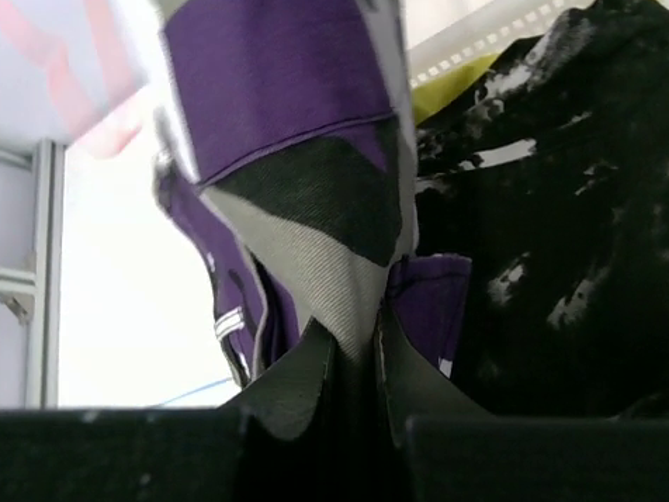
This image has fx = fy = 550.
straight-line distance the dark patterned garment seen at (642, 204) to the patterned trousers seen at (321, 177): 0.163 m.
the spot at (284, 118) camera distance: 0.126 m.
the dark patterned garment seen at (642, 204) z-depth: 0.221 m.
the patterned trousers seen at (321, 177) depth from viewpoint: 0.124 m.
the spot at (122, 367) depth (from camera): 0.764 m.
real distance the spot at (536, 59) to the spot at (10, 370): 0.934 m.
